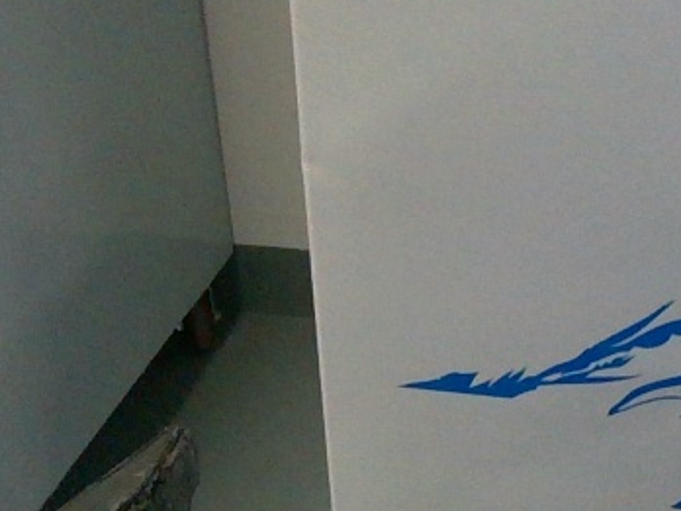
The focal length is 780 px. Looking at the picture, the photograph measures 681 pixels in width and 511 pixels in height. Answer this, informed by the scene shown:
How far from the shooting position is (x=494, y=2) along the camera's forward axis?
0.24 m

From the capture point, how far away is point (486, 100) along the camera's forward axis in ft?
0.83

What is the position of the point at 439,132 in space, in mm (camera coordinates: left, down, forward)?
(-34, -41, 264)

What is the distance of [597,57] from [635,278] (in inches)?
3.20

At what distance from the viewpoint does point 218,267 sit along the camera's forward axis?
98.7 cm

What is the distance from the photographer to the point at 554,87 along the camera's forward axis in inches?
9.69

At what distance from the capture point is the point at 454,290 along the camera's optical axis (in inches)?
11.60

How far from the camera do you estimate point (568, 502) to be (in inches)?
13.00

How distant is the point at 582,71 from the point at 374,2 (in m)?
0.07

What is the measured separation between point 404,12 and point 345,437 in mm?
188

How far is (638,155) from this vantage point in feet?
0.82

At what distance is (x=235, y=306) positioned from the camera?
105.4cm

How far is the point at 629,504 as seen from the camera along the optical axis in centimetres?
32.2

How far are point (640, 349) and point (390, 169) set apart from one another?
0.12 metres

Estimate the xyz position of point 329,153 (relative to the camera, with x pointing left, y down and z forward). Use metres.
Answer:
(0.003, -0.036, 0.280)

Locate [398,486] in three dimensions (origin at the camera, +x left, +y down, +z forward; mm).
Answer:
(-27, 107, 355)

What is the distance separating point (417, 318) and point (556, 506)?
0.11 m
